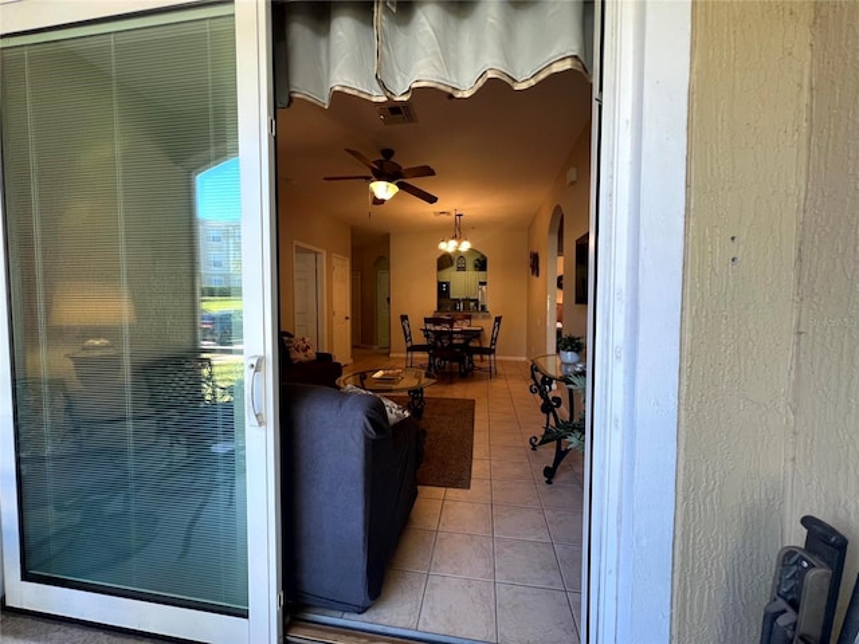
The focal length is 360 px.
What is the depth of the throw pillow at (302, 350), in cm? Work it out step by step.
Edges: (289, 350), (316, 350)
True size ≈ 31.3 cm
Size in the image = 316 - 289 = 27 px
Depth = focal length × true size / size in the image = 360 × 31.3 / 27 = 417.3 cm
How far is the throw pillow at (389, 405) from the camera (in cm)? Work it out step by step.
Edges: (349, 384), (400, 421)
True size ≈ 34.3 cm
Size in the image = √((400 - 349)² + (421 - 384)²) = 63 px
Depth = focal length × true size / size in the image = 360 × 34.3 / 63 = 196.0 cm
